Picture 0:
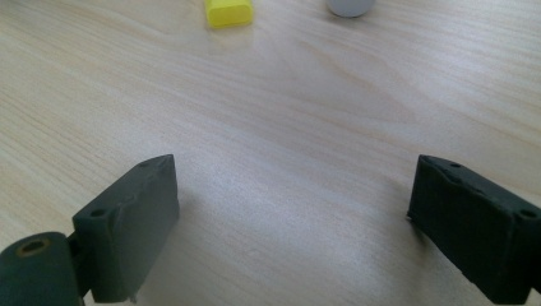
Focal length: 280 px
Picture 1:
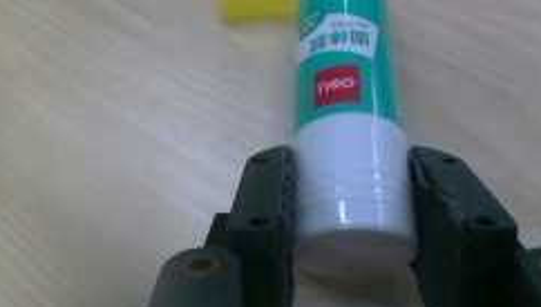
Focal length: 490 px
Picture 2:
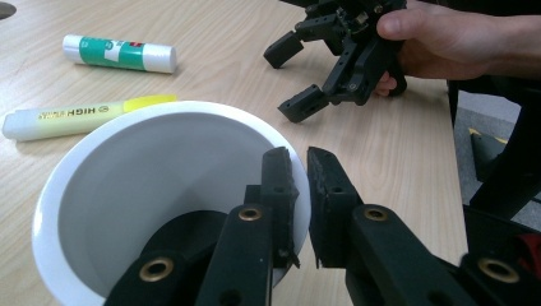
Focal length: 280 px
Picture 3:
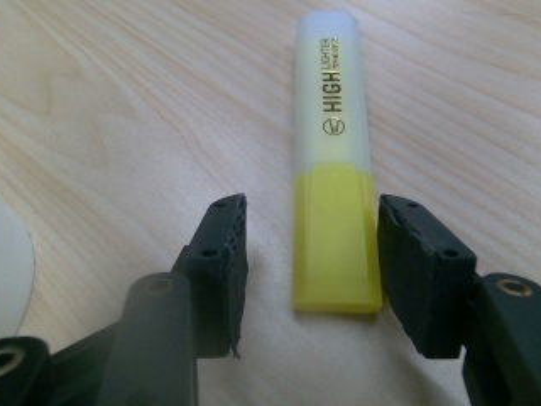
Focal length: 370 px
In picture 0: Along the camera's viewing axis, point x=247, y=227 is 98 millimetres out.
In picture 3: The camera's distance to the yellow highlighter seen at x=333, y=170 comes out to 111 millimetres.
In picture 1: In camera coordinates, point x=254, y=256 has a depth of 73 millimetres.
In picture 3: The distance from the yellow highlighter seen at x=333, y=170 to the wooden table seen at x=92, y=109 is 105 millimetres.
